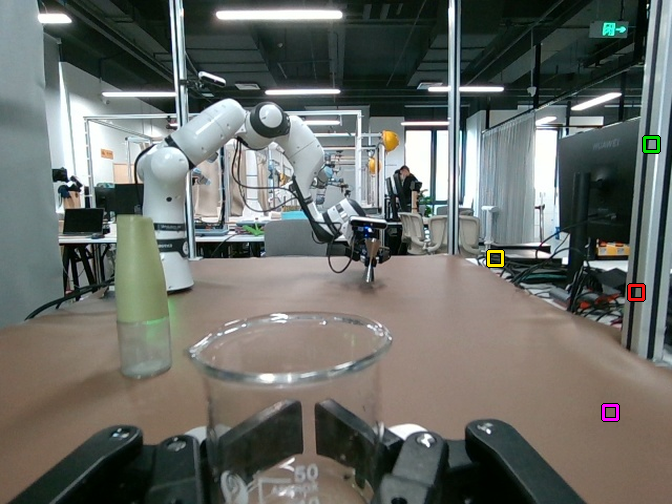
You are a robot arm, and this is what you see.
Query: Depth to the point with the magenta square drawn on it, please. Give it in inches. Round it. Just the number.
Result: 19
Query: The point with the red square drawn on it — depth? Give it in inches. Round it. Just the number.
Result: 25
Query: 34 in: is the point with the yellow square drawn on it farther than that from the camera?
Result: yep
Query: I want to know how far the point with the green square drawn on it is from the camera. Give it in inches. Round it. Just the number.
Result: 23
